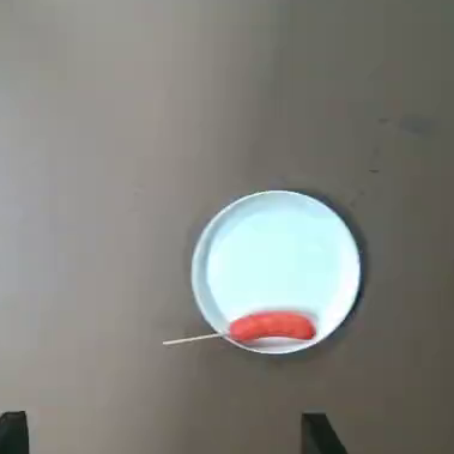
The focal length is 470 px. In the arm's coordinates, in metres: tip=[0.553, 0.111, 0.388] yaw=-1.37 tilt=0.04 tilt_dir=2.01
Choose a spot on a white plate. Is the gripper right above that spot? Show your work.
White plate: at (276, 254)
Spot straight below the gripper: (200, 262)
Offset right in the image: about 0.086 m
Offset up in the image: about 0.007 m
Image right, in the arm's axes = (cos(yaw), sin(yaw)) = (cos(-1.37), sin(-1.37)) = (0.199, -0.980)
Image up, in the arm's axes = (-sin(yaw), cos(yaw)) = (0.980, 0.199)
Move = offset right * image right + offset up * image up = 0.086 * (0.199, -0.980) + 0.007 * (0.980, 0.199) = (0.024, -0.083) m
Target = tip + move = (0.553, 0.111) + (0.024, -0.083) = (0.577, 0.028) m
Distance to move = sqrt(0.024^2 + (-0.083)^2) = 0.086 m
Lined up (within 0.02 m)? 0.086 >= 0.02, so no
